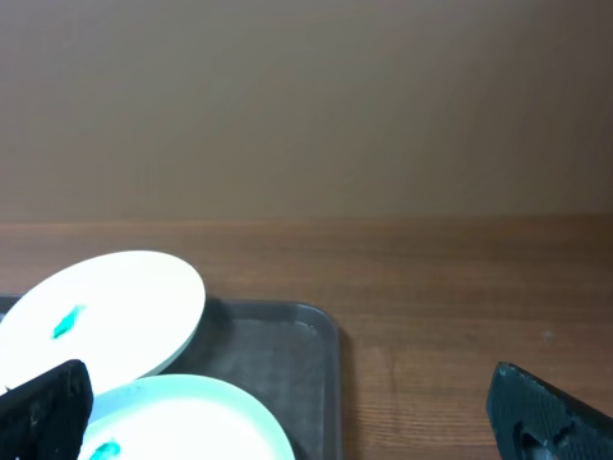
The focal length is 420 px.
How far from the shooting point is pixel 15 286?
0.475 metres

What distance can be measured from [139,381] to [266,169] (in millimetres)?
365

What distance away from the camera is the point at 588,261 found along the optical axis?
1.654 ft

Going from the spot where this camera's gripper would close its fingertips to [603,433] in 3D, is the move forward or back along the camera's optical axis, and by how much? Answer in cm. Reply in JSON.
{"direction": "back", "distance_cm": 3.0}

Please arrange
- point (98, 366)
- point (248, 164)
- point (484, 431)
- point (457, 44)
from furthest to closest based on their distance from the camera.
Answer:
point (248, 164) → point (457, 44) → point (98, 366) → point (484, 431)

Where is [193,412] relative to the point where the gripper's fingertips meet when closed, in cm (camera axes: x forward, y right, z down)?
(20.3, -7.8, 9.8)

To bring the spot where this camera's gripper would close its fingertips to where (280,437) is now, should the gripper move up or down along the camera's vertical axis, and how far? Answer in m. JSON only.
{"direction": "down", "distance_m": 0.099}

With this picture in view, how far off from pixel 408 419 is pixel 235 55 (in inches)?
17.95

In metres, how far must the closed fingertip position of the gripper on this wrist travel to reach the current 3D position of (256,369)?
0.271

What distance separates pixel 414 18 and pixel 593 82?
247 millimetres

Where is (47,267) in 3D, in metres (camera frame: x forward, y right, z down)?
(0.514, -0.331, 0.048)

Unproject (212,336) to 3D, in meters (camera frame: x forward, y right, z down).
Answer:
(0.387, -0.089, 0.100)

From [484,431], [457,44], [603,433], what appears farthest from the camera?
[457,44]

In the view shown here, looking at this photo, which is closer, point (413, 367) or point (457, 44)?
point (413, 367)

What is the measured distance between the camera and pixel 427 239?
565mm

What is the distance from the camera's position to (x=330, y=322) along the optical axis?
38.8 centimetres

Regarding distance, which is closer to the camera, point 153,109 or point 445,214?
point 153,109

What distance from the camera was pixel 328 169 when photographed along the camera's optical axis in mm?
599

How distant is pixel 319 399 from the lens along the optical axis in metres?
0.321

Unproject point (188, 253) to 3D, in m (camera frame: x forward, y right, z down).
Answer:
(0.539, -0.156, 0.031)

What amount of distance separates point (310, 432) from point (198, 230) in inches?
14.87

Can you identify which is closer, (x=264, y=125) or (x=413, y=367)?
(x=413, y=367)

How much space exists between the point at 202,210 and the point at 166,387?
1.185 feet

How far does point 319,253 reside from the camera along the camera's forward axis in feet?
1.761

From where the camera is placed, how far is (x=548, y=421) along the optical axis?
2.97 inches

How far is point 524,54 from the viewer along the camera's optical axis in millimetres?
523

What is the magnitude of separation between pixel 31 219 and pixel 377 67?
57.1 centimetres
